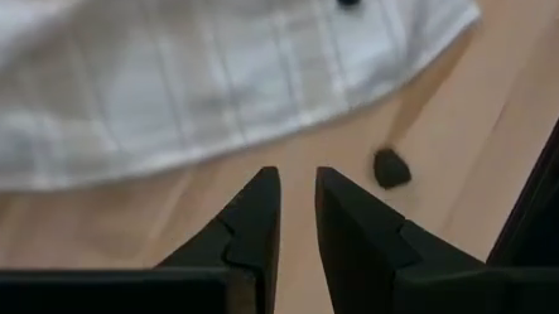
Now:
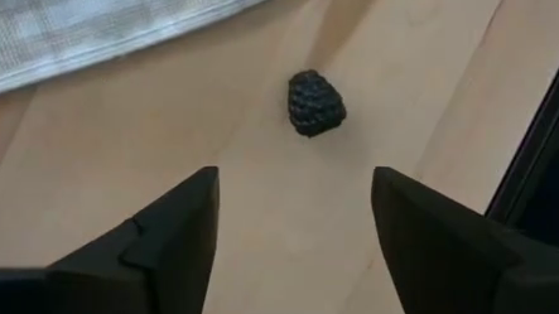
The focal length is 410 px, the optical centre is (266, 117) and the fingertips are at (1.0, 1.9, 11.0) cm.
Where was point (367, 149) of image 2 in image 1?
[419, 199]
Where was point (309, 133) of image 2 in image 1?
[386, 186]
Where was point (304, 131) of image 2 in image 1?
[383, 185]
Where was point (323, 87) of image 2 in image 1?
[393, 157]
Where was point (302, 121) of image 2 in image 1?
[382, 178]
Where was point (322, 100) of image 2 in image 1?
[393, 165]
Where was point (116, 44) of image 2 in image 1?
[276, 127]
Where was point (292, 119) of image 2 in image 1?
[376, 176]
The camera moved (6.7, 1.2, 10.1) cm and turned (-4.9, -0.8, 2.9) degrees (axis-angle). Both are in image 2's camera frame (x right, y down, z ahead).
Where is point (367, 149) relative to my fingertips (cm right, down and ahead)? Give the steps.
In image 1: (419, 199)
Lens distortion: small
With the camera's turn undone = (419, 199) rotated by (4.9, 0.8, -2.9) degrees = (427, 156)
Parallax in x = 427 - 367 = 60 px
Pixels from centre = 427 - 266 = 161 px
Depth = (focal length * move right - pixels from centre * move ahead) / parallax = (410 * 6.7 - 161 * 10.1) / 60 = (2747 - 1626.1) / 60 = 1120.9 / 60 = 18.7 cm
Right of the camera = (x - centre x) * depth / focal length = (367 - 266) * 18.7 / 410 = 4.6 cm
Down from the camera = (y - centre y) * depth / focal length = (149 - 117) * 18.7 / 410 = 1.5 cm
From the fingertips = (right, down, depth) - fingertips = (4.6, 1.5, 18.7) - (1.0, 1.9, 11.0) = (3.6, -0.4, 7.7) cm
Between the fingers? no
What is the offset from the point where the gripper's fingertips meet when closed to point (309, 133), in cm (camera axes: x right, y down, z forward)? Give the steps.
In image 1: (386, 186)
Lens distortion: small
With the camera's turn undone = (386, 186) rotated by (4.9, 0.8, -2.9) degrees = (393, 144)
Parallax in x = 393 - 309 = 84 px
Pixels from centre = 393 - 266 = 127 px
Depth = (focal length * move right - pixels from centre * move ahead) / parallax = (410 * 6.7 - 127 * 10.1) / 84 = (2747 - 1282.7) / 84 = 1464.3 / 84 = 17.4 cm
Right of the camera = (x - centre x) * depth / focal length = (309 - 266) * 17.4 / 410 = 1.8 cm
Down from the camera = (y - centre y) * depth / focal length = (133 - 117) * 17.4 / 410 = 0.7 cm
From the fingertips = (right, down, depth) - fingertips = (1.8, 0.7, 17.4) - (1.0, 1.9, 11.0) = (0.8, -1.2, 6.4) cm
Between the fingers? no
